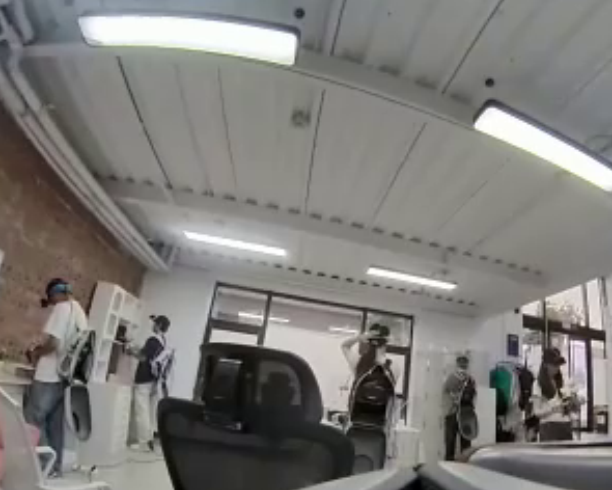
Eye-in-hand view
If you measured from the camera, how much farther would point (125, 283) be than point (316, 175)? Report lengths in meters.
1.49m
Please report the distance between the lens and point (349, 216). Report lengths in meters.
3.30m
Camera-wise, point (455, 254) or point (287, 154), which is closer?
point (287, 154)
Depth of point (227, 202) from the viewer? Report lengths in meters.
3.45m
From the camera, how far is point (129, 312)? Report lengths in meters.
3.94m
